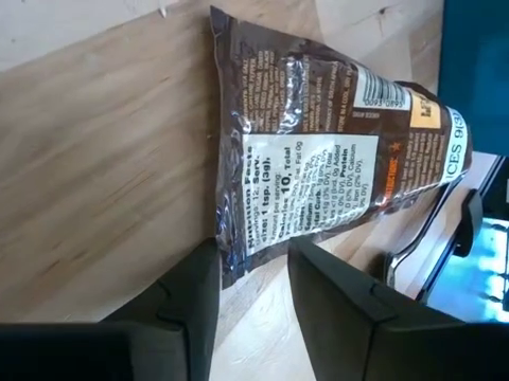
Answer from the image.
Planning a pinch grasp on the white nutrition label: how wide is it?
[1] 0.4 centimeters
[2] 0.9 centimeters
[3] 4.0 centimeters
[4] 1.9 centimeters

3

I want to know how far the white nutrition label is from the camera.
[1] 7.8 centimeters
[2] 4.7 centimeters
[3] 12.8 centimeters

3

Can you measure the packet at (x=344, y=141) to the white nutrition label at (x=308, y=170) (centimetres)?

1.9 centimeters

